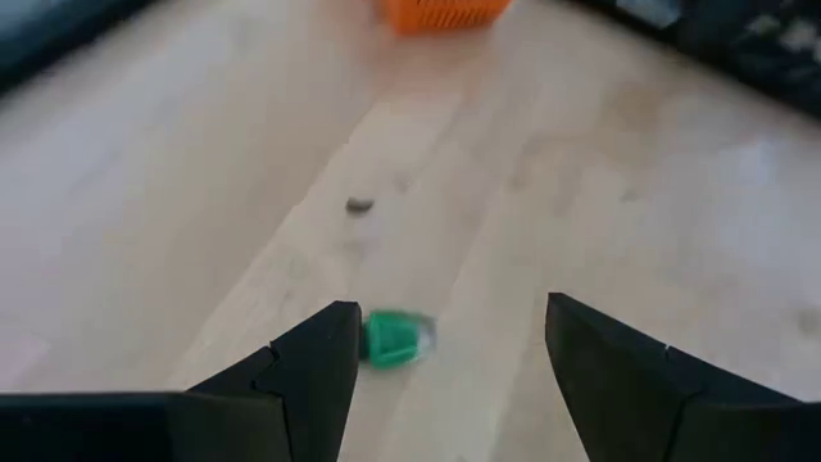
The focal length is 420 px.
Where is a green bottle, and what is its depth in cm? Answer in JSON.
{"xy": [393, 336], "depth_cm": 18.5}
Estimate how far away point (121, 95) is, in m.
0.23
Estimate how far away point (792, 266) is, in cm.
27.6
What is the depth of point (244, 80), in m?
0.26
